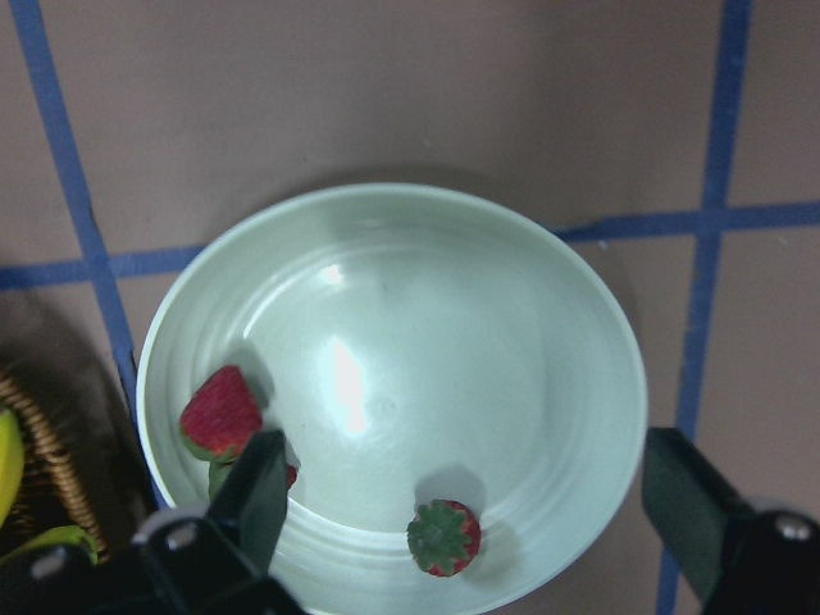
(1) Can you tell me the distance from the gripper's fingers to the plate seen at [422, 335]? Measure in centimeters. Use a full sentence.
Solution: The plate is located 8.4 cm from the end effector's fingertips.
